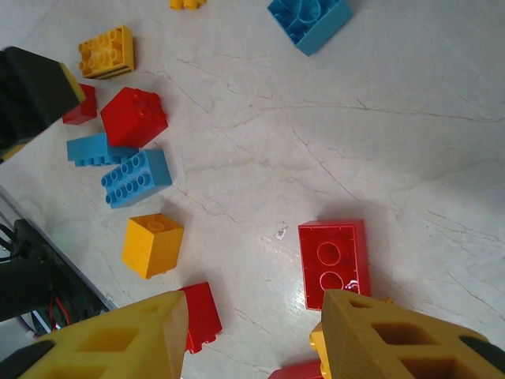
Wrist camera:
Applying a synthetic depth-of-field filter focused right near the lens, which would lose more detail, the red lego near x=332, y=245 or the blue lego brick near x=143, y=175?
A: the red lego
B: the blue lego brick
B
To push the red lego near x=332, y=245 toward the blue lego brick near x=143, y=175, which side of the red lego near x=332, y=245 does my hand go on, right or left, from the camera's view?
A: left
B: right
B
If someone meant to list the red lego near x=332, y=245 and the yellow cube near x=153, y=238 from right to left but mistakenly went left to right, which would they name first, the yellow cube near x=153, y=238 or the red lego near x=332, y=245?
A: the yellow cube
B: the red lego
A
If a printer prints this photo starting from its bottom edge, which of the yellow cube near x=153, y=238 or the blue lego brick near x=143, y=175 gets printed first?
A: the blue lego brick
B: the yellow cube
B
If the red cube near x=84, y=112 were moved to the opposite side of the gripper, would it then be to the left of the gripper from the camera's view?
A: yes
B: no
B
